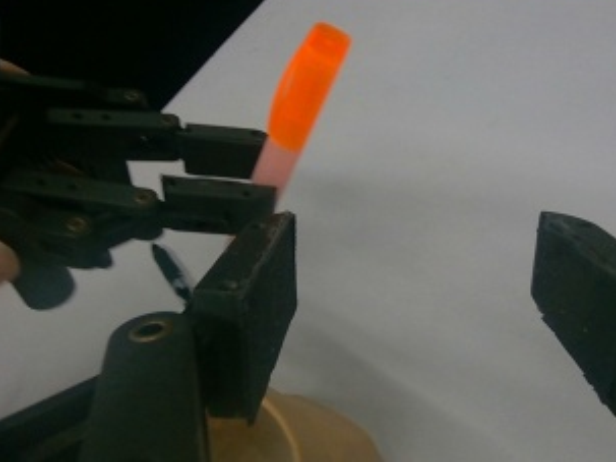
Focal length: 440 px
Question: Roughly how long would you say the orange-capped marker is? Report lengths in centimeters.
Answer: 6.3

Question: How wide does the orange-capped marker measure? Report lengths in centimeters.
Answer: 1.5

